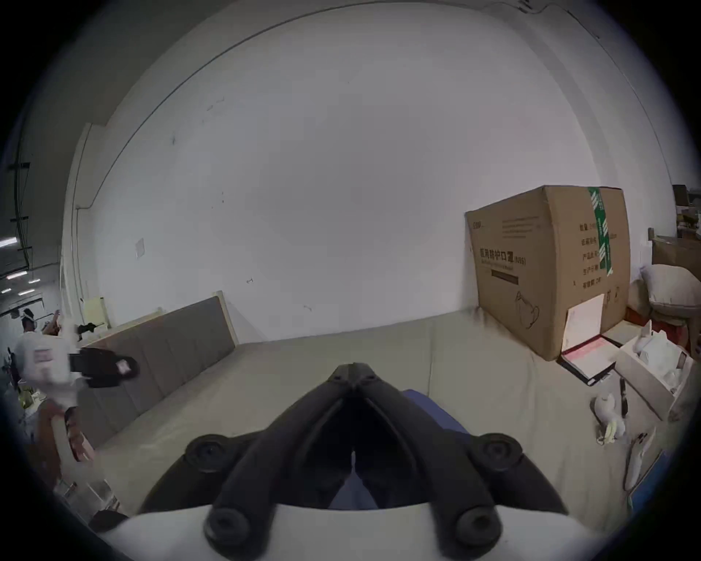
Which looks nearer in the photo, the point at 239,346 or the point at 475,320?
the point at 475,320

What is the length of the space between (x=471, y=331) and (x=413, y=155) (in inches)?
34.81

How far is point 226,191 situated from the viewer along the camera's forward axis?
3.613 ft

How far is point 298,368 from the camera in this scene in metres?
0.791

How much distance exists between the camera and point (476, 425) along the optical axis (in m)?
0.324

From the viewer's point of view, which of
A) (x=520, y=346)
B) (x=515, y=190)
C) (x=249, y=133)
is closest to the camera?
(x=520, y=346)

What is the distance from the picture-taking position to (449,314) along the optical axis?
983 mm

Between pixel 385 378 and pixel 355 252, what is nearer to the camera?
pixel 385 378

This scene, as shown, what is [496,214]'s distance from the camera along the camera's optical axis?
0.637m

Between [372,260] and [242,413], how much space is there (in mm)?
878

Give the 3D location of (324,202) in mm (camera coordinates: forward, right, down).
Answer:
(1030, -138, -407)

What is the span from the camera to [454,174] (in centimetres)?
89.4

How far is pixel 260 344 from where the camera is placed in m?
1.168

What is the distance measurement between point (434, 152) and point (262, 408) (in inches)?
52.63

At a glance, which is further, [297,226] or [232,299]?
[232,299]

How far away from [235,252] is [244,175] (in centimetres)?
48.6

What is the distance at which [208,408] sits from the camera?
548 millimetres

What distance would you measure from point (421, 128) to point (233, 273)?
54.76 inches

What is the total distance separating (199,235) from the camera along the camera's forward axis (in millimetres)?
1183

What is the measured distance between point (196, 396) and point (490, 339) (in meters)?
1.197

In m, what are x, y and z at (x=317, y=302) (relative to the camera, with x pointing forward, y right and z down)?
(1.126, -0.183, 0.120)

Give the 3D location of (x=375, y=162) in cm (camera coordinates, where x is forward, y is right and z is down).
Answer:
(95.1, 12.7, -60.6)

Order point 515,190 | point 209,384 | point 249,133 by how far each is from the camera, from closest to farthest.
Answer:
point 209,384, point 515,190, point 249,133
